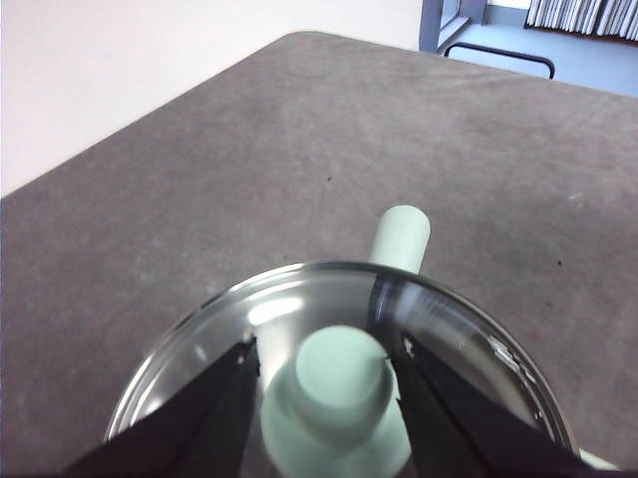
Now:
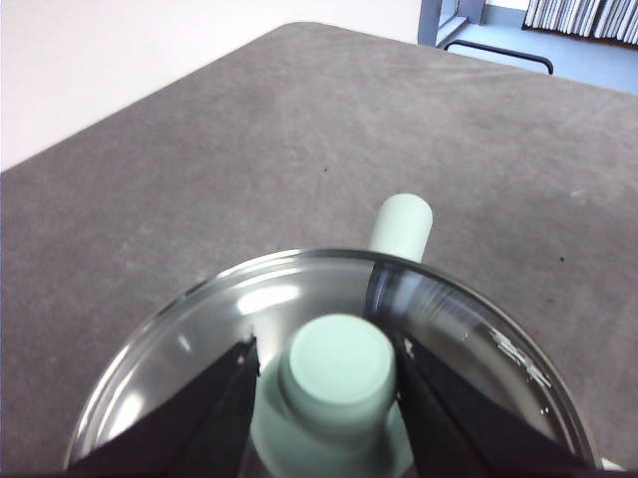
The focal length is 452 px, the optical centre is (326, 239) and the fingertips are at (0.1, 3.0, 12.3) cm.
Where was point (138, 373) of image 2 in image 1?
[159, 383]
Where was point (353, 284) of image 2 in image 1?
[356, 294]
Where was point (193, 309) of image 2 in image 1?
[208, 321]
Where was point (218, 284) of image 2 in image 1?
[231, 297]
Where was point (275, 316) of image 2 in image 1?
[283, 325]
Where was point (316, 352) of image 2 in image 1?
[318, 360]
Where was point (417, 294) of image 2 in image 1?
[417, 303]
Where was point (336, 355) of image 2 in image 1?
[338, 363]
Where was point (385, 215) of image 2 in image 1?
[385, 226]
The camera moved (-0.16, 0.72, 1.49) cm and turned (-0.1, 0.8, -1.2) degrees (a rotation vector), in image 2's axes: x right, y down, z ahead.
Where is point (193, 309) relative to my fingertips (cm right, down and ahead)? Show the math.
Same point in image 1: (208, 321)
Lens distortion: small
Without the rotation = (208, 321) rotated by (0.1, -0.8, 1.2) degrees = (200, 318)
Shift in y = 318 - 309 = 9 px, too small to triangulate
Depth by eye ≈ 17.6 cm
Right of the camera = (x - centre x) · depth / focal length = (193 - 326) · 17.6 / 452 = -5.2 cm
Down from the camera = (y - centre y) · depth / focal length = (309 - 239) · 17.6 / 452 = 2.7 cm
Offset = (right, down, depth) - fingertips = (-5.2, 2.7, 17.6) - (0.1, 3.0, 12.3) = (-5.3, -0.3, 5.3) cm
Between the fingers? no
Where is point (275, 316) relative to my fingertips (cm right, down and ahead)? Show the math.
Same point in image 1: (283, 325)
Lens distortion: small
Without the rotation = (283, 325) rotated by (0.1, -0.8, 1.2) degrees = (275, 323)
Shift in y = 323 - 316 = 7 px, too small to triangulate
Depth by eye ≈ 19.0 cm
Right of the camera = (x - centre x) · depth / focal length = (275 - 326) · 19.0 / 452 = -2.1 cm
Down from the camera = (y - centre y) · depth / focal length = (316 - 239) · 19.0 / 452 = 3.2 cm
Offset = (right, down, depth) - fingertips = (-2.1, 3.2, 19.0) - (0.1, 3.0, 12.3) = (-2.2, 0.2, 6.7) cm
Between the fingers? no
